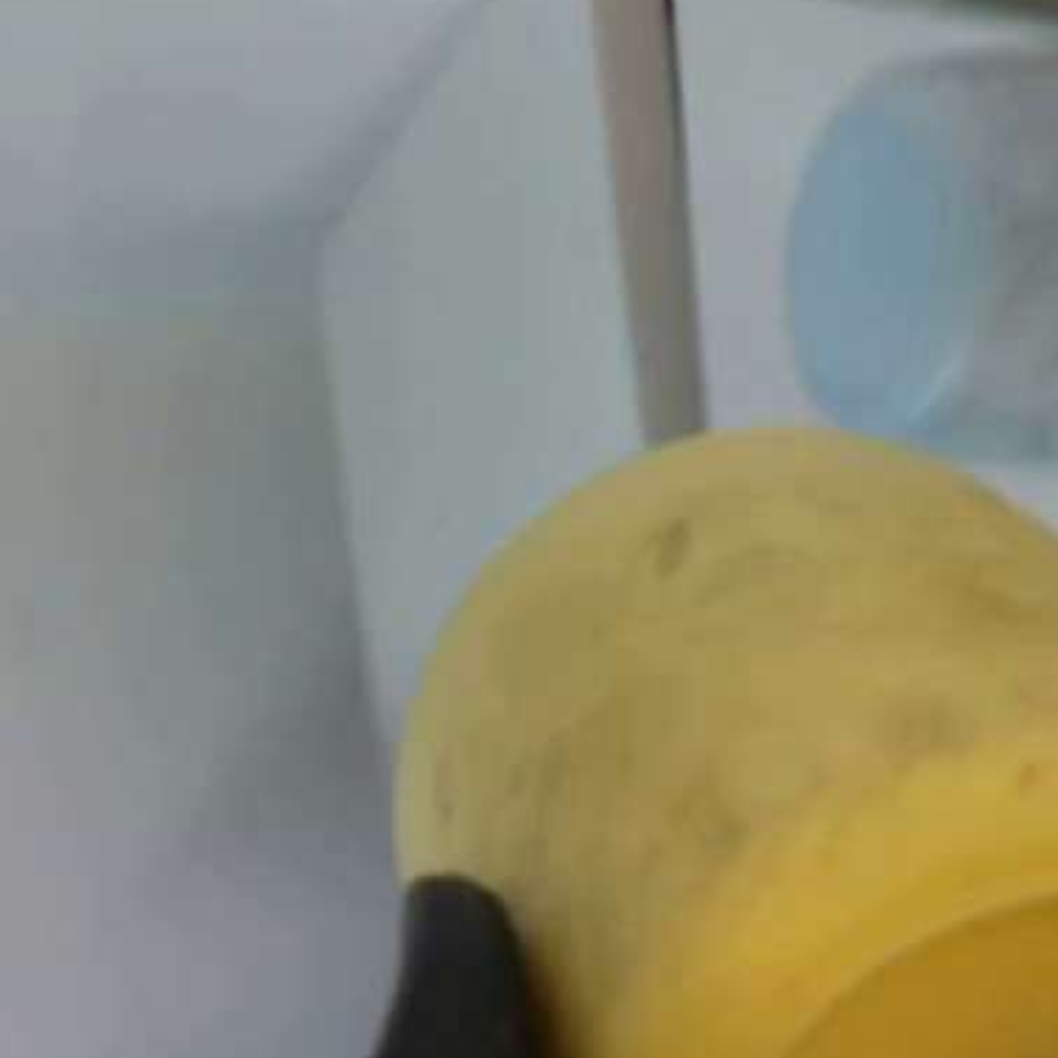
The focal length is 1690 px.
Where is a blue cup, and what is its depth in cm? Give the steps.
Position in the image: (992, 250)
Opposite edges: (990, 54), (990, 460)
Apparent size = 460 − 54 = 406 px
Real size ≈ 5.7 cm
Depth = focal length × real size ÷ apparent size = 1690 × 5.7 ÷ 406 = 23.7 cm
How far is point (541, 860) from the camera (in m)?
0.118
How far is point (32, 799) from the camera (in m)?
1.176
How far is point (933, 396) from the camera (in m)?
0.240
